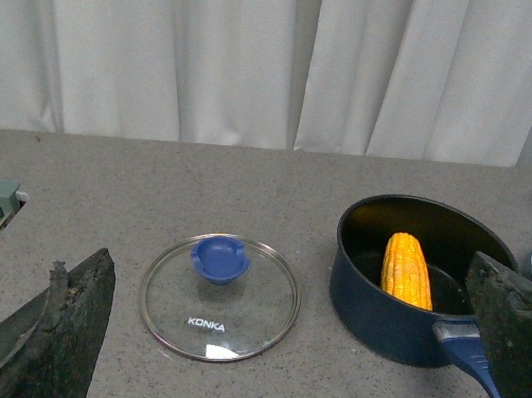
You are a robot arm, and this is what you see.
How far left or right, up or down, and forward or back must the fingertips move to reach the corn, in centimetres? right by 14.7, then down by 21.6, then forward by 24.5
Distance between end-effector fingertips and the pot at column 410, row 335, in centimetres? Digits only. 31.6
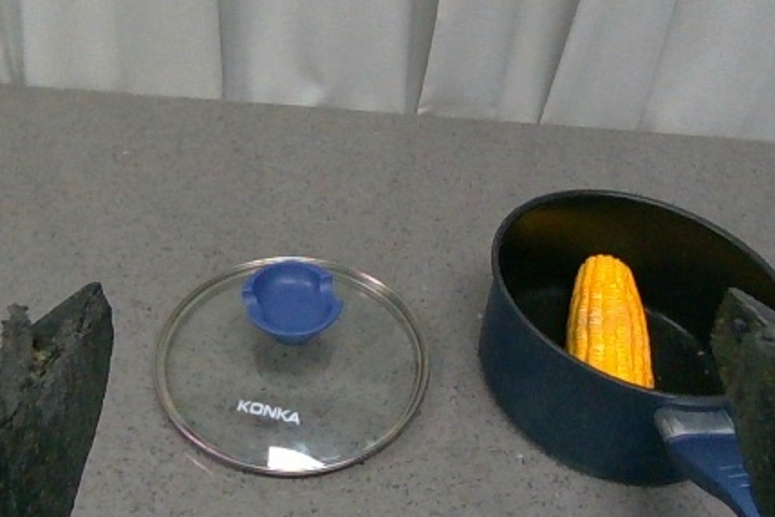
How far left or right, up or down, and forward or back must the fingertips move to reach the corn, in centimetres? right by 14.7, then down by 21.5, then forward by 24.7
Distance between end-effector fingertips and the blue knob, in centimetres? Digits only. 34.1
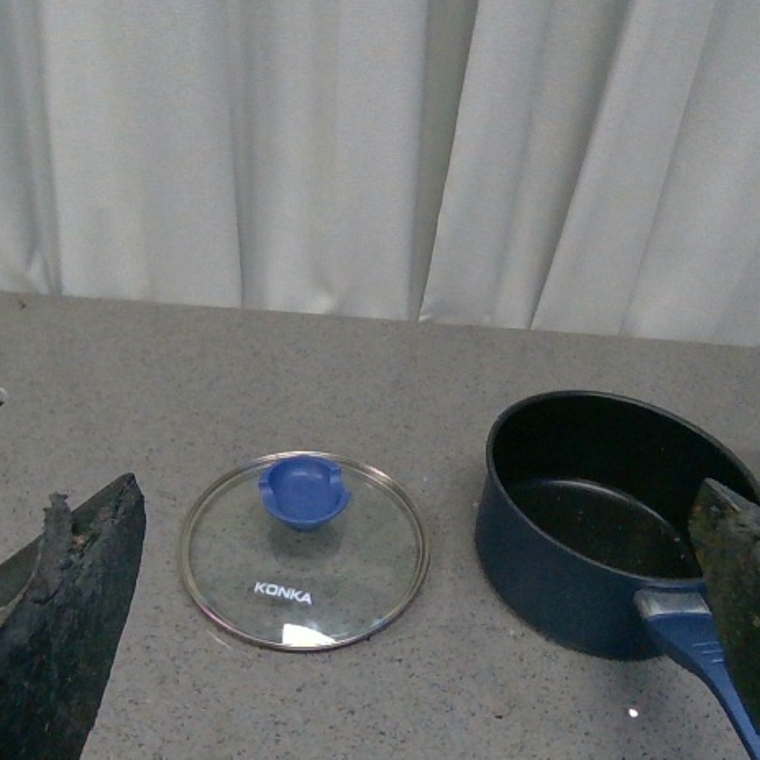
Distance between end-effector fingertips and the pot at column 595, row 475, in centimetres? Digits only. 44.5
